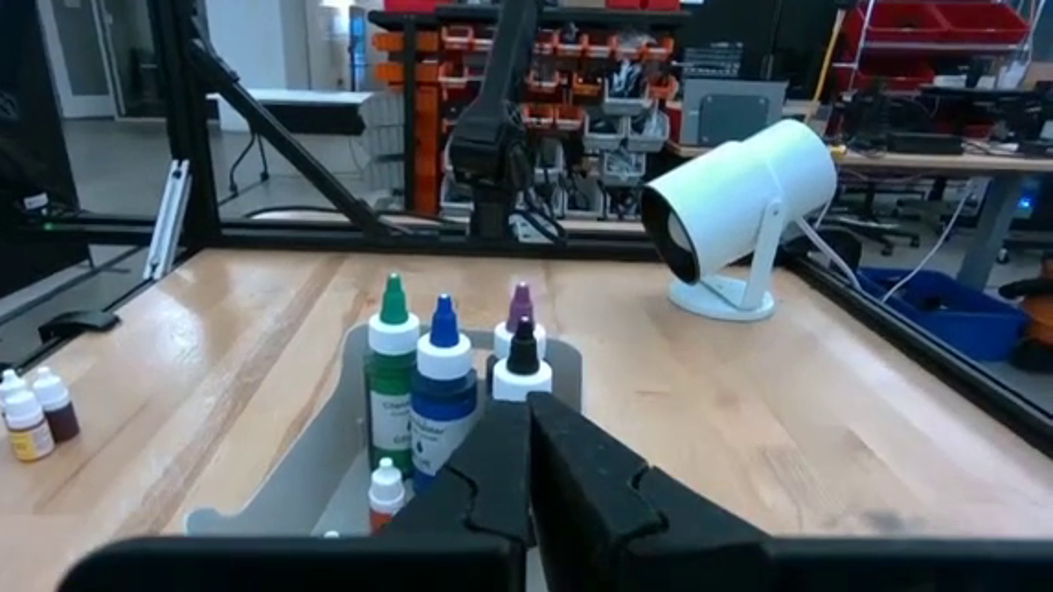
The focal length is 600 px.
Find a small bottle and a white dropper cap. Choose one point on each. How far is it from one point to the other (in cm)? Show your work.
Small bottle: at (50, 390), depth ≈ 36.5 cm
White dropper cap: at (384, 493), depth ≈ 25.7 cm
Gap in the image plane ≈ 22.3 cm
Depth gap = 36.5 - 25.7 = 10.8 cm
Straight-line distance = √(gap in the image plane² + depth gap²) = √(22.3² + 10.8²) = 24.8 cm
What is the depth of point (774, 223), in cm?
52.9
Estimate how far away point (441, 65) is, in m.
2.304
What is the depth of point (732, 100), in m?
2.126
